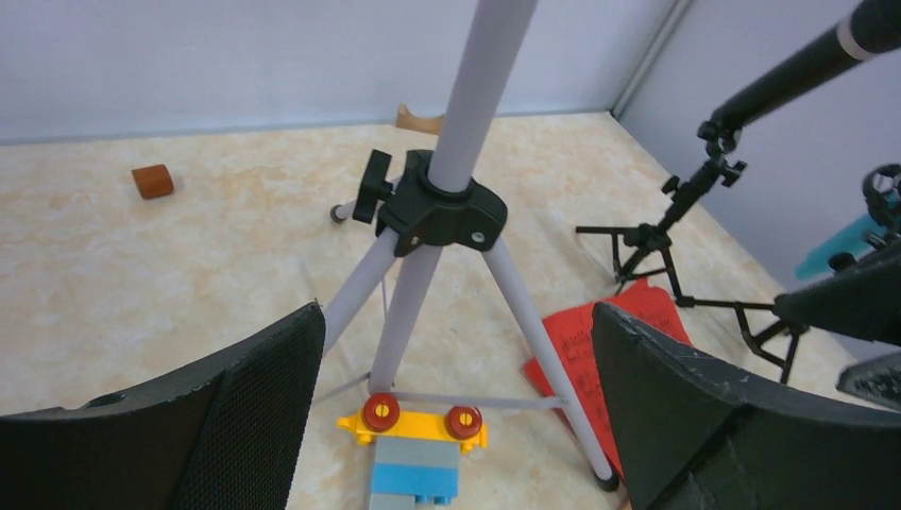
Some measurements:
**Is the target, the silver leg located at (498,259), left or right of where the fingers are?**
right

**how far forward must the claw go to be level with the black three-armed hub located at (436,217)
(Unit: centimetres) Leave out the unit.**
6.4

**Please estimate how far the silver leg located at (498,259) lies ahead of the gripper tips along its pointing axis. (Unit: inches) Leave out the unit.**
2.7

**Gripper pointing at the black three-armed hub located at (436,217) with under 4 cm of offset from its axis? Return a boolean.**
true

